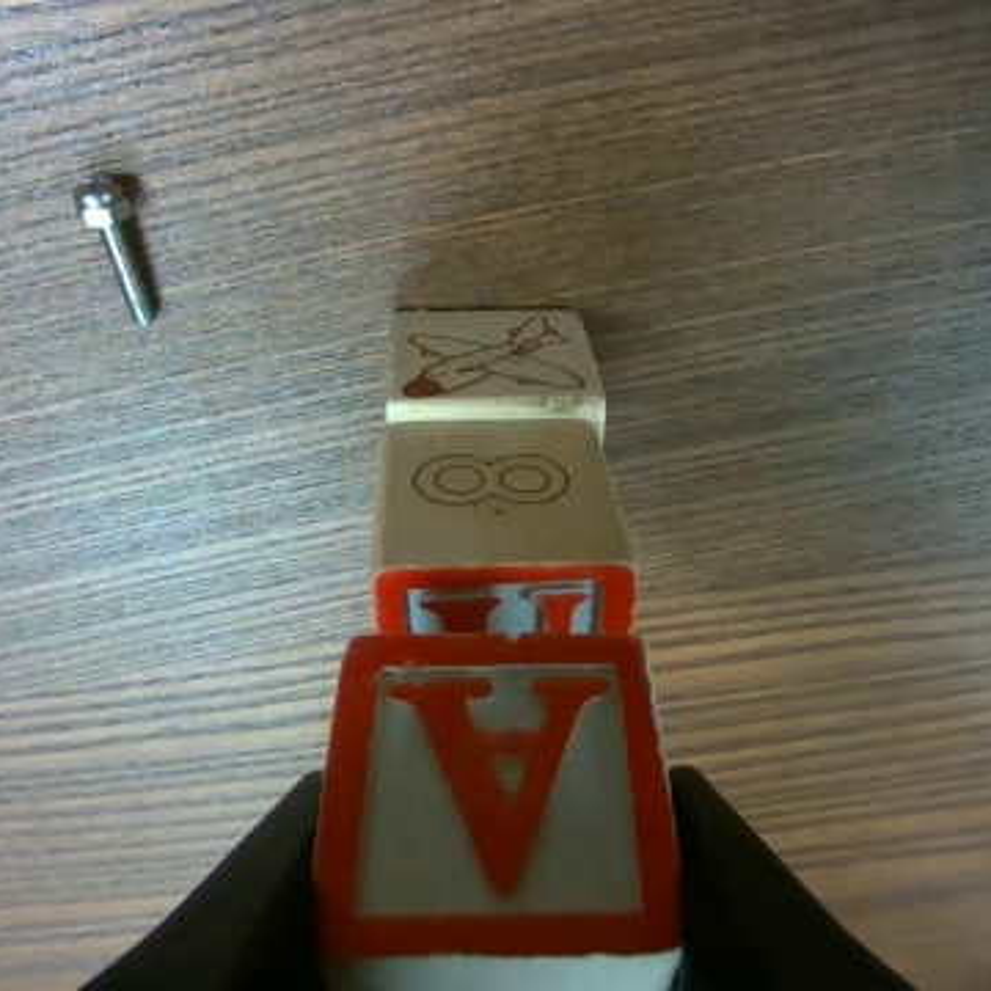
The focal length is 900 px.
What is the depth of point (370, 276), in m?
0.14
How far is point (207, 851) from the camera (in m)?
0.23
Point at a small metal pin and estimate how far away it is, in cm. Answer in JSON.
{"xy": [105, 205], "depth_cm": 12.5}
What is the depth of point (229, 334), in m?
0.14
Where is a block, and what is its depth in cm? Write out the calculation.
Location: (496, 829)
Edges: (320, 813), (670, 813)
Size in pixels = 670 - 320 = 350 px
True size ~ 3.0 cm
Depth = focal length * true size / size in pixels = 900 * 3.0 / 350 = 7.7 cm
